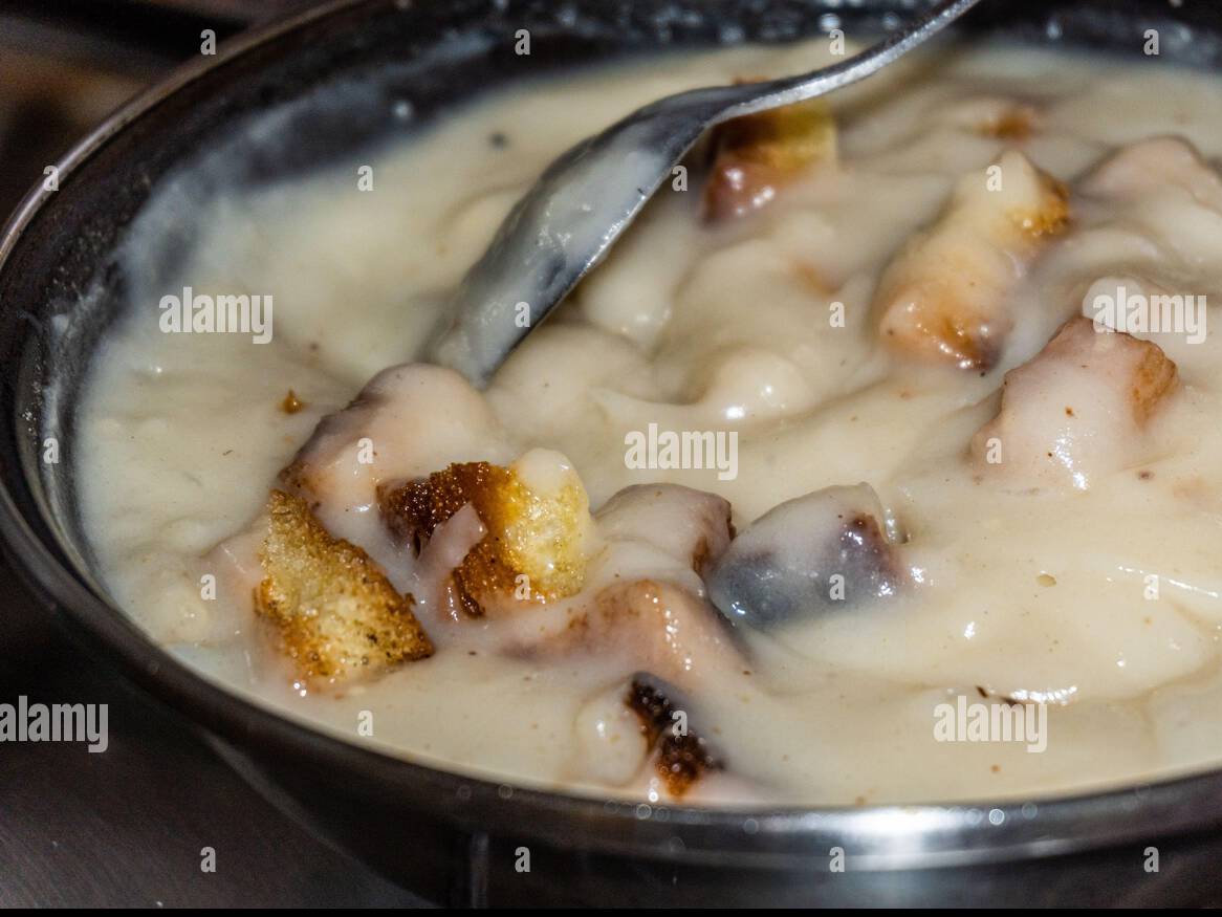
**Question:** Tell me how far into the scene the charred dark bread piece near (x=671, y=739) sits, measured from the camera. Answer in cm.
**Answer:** about 28.2 cm

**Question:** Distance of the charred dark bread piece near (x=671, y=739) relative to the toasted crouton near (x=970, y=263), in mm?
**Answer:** about 94 mm

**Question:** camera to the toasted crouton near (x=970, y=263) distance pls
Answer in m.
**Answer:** about 0.345 m

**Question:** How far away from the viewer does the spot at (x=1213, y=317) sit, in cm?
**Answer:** about 33.6 cm

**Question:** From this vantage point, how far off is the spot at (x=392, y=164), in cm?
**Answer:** about 40.7 cm

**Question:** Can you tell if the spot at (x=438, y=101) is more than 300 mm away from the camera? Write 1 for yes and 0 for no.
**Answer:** 1

